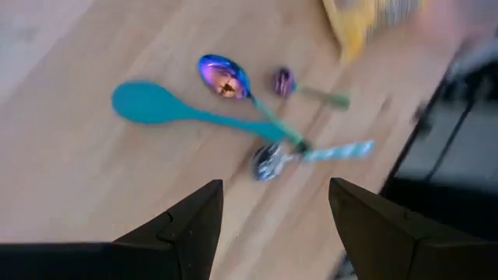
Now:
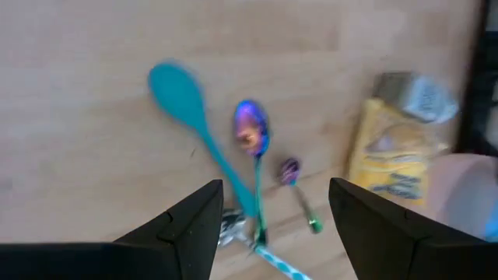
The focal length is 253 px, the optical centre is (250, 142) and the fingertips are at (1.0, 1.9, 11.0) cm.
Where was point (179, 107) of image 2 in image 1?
[156, 111]
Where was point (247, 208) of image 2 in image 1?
[273, 137]
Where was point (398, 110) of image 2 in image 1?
out of view
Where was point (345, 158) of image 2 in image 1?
[326, 27]
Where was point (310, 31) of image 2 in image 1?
out of view
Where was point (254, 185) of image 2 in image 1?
[264, 116]
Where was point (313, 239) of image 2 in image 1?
[348, 115]
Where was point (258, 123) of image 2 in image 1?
[226, 68]
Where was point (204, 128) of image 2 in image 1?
[190, 111]
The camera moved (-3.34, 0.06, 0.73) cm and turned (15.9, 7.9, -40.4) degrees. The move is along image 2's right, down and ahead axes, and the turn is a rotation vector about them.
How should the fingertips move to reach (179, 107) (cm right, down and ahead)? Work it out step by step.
Match in image 1: (156, 111)
Lens distortion: small
With the camera's turn undone = (156, 111) rotated by (-15.9, -7.9, 40.4) degrees = (141, 109)
Parallax in x = 141 − 179 = -38 px
Pixels from centre = 141 − 250 = -109 px
Depth = (focal length × move right − pixels from centre × move ahead) / parallax = (253 × (-3.34) − (-109) × 0.73) / (-38) = (-845.02 − (-79.57)) / (-38) = -765.45 / (-38) = 20.1 cm
Right of the camera = (x − centre x) × depth / focal length = (179 − 250) × 20.1 / 253 = -5.6 cm
Down from the camera = (y − centre y) × depth / focal length = (107 − 142) × 20.1 / 253 = -2.8 cm
Offset = (right, down, depth) − fingertips = (-5.6, -2.8, 20.1) − (1.0, 1.9, 11.0) = (-6.6, -4.7, 9.1) cm
Between the fingers? no
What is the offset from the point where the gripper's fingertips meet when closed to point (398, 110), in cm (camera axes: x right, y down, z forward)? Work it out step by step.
Match in image 1: out of view, so can't triangulate
Estimated depth ≈ 30.2 cm
Right of the camera = (x − centre x) × depth / focal length = (398 − 250) × 30.2 / 253 = 17.7 cm
Down from the camera = (y − centre y) × depth / focal length = (110 − 142) × 30.2 / 253 = -3.8 cm
Offset = (right, down, depth) − fingertips = (17.7, -3.8, 30.2) − (1.0, 1.9, 11.0) = (16.7, -5.7, 19.2) cm
Between the fingers? no
